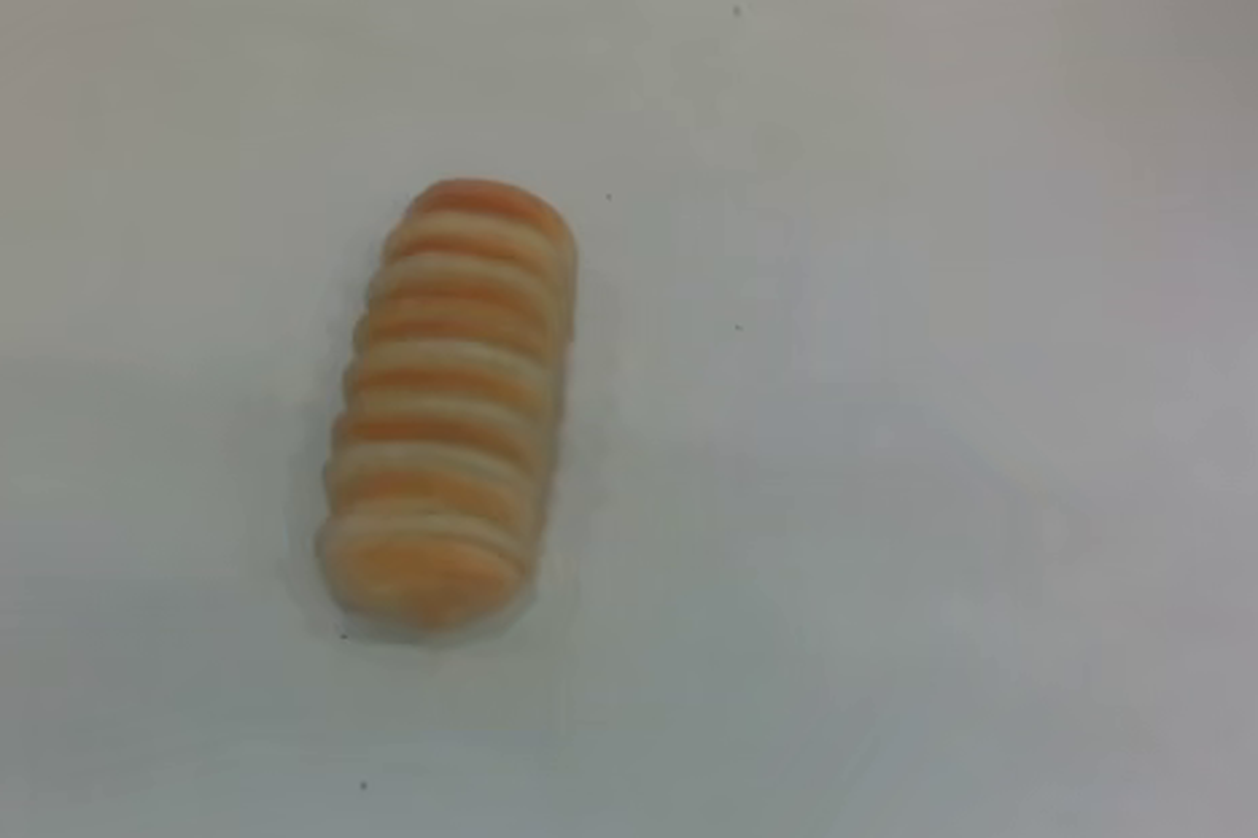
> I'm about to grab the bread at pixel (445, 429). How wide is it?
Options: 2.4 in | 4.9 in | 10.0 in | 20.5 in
2.4 in
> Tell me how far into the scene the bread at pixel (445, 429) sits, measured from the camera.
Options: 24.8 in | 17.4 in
17.4 in
